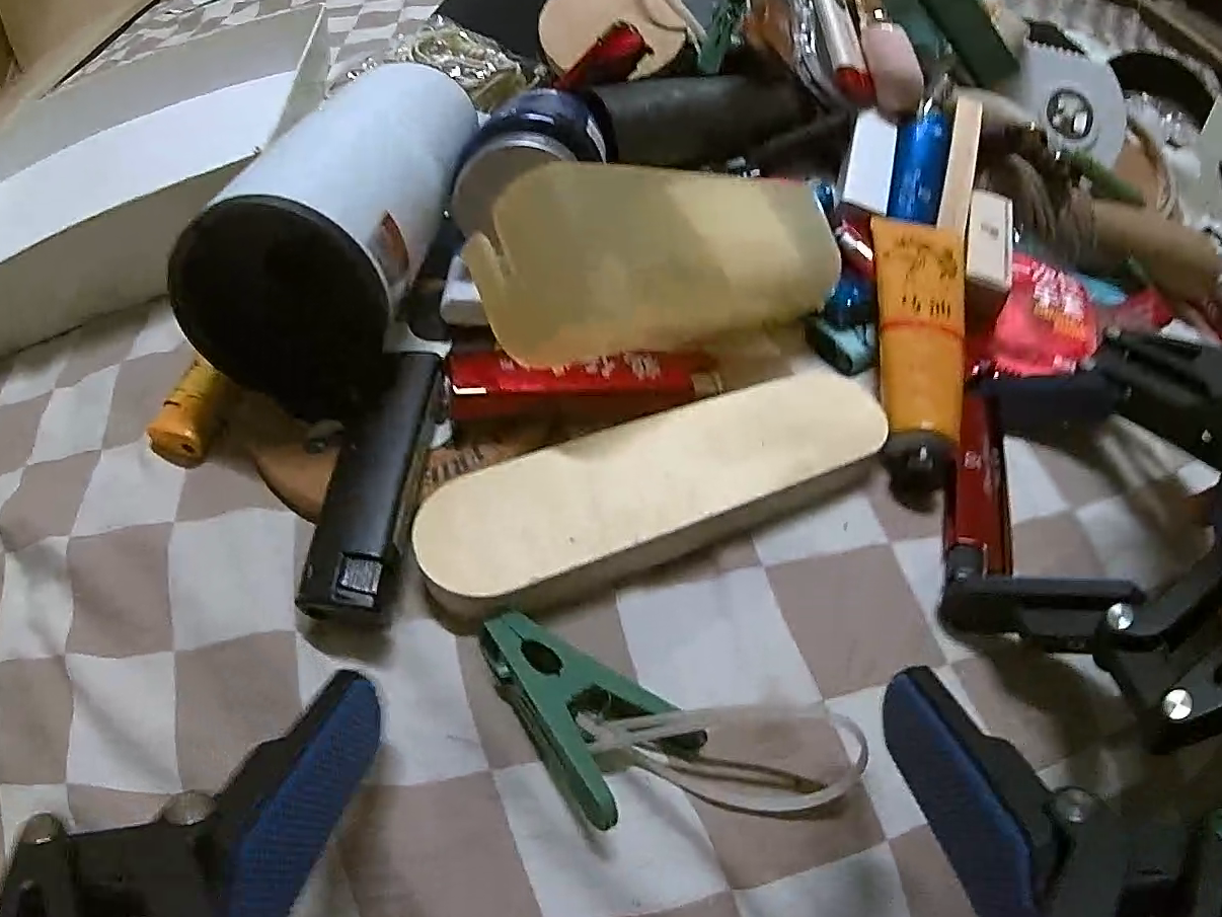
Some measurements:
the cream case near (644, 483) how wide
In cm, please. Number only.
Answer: 3.5
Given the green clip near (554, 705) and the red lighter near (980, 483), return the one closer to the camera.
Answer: green clip
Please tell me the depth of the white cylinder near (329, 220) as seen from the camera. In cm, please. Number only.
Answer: 13.3
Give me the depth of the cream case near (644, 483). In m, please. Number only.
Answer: 0.147
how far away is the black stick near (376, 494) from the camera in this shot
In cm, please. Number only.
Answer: 13.4
